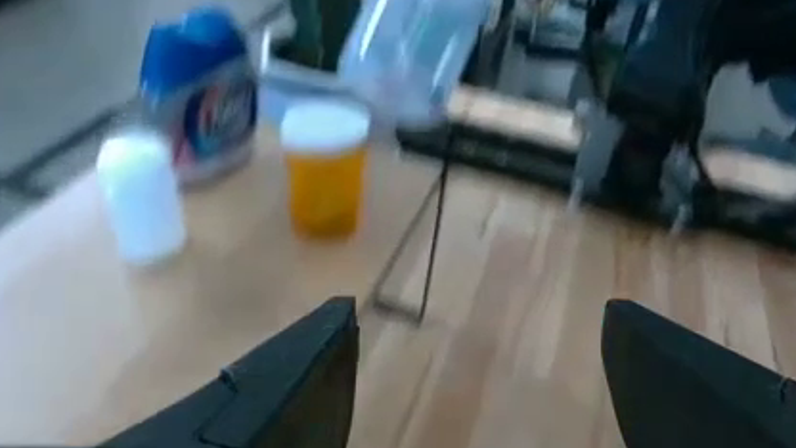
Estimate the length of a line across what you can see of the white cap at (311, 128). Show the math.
True size ≈ 4.4 cm
Edges: (280, 128), (368, 128)
Size in pixels = 368 - 280 = 88 px
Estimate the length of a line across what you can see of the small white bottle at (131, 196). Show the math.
True size ≈ 3.3 cm
Edges: (106, 202), (178, 188)
Size in pixels = √((178 - 106)² + (202 - 188)²) = 73 px
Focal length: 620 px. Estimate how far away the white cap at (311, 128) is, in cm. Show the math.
Distance from the camera = focal length × true size / size in pixels = 620 × 4.4 / 88 = 31.0 cm
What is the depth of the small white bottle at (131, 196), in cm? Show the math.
Distance from the camera = focal length × true size / size in pixels = 620 × 3.3 / 73 = 28.0 cm
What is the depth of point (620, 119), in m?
0.613
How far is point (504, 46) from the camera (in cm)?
259.5
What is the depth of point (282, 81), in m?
0.525
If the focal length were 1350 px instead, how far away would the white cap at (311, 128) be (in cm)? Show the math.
Distance from the camera = focal length × true size / size in pixels = 1350 × 4.4 / 88 = 67.5 cm
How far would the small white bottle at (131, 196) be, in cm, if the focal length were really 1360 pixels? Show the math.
Distance from the camera = focal length × true size / size in pixels = 1360 × 3.3 / 73 = 61.5 cm
